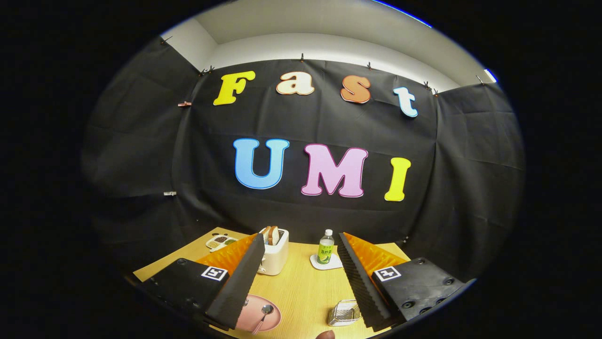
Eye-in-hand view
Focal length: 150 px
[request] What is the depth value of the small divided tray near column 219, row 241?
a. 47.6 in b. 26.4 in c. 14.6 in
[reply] b.
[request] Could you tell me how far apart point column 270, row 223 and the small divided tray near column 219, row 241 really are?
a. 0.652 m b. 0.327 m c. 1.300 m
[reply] b.
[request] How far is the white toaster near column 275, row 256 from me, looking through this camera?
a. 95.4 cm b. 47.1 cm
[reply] b.
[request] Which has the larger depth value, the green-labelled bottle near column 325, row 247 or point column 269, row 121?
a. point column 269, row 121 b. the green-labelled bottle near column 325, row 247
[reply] a.
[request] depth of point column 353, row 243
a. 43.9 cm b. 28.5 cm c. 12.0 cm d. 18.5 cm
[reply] c.
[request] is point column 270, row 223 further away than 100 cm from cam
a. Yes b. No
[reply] b.
